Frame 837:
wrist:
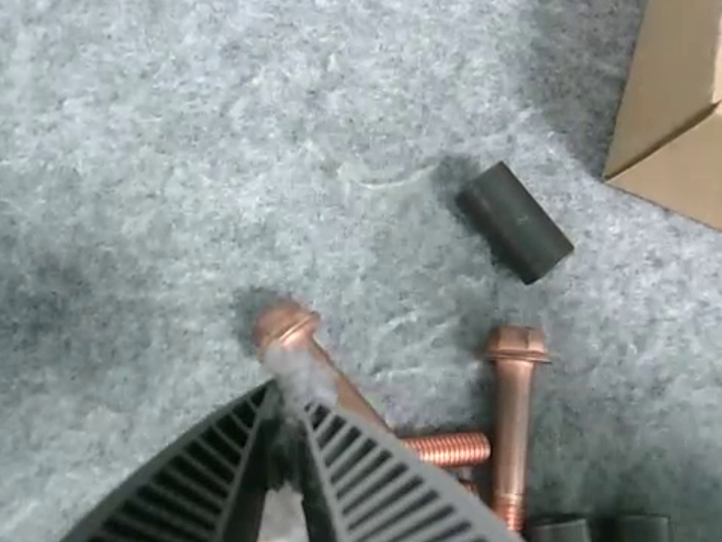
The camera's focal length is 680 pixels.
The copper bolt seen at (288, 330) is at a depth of 18 centimeters.
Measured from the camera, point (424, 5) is 22 centimeters away.
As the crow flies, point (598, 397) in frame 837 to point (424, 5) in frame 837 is 13 centimeters.
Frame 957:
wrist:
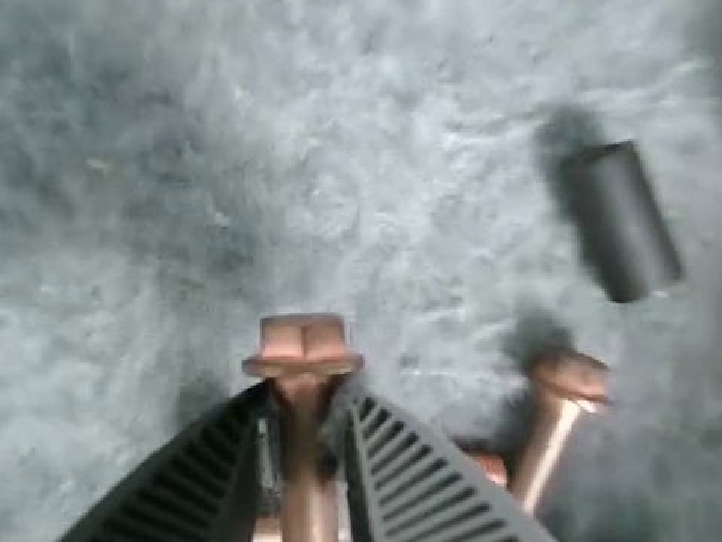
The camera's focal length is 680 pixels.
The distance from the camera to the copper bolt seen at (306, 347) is 12 centimeters.
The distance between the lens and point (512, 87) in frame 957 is 16 centimeters.
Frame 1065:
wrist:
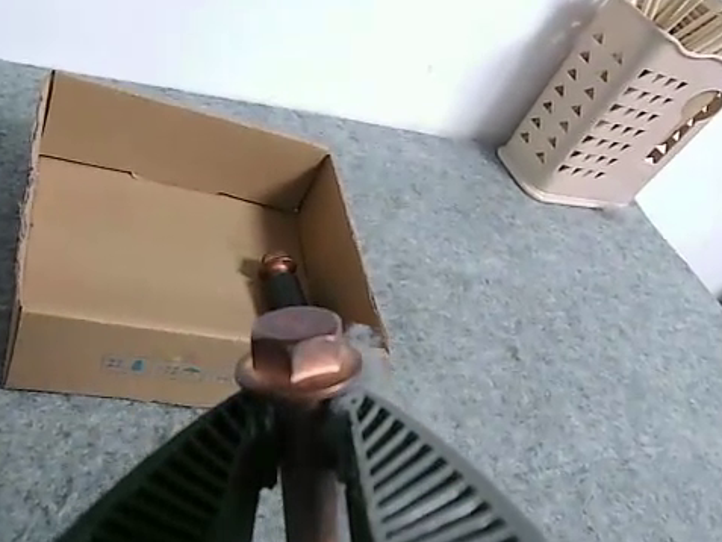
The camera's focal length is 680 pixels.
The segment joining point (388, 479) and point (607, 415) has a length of 35 centimeters.
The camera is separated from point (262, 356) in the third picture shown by 12 centimeters.
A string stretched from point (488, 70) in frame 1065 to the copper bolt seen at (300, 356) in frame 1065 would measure 53 centimeters.
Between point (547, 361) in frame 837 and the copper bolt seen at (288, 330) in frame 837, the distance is 7 centimeters.
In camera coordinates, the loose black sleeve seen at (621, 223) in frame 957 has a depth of 15 centimeters.
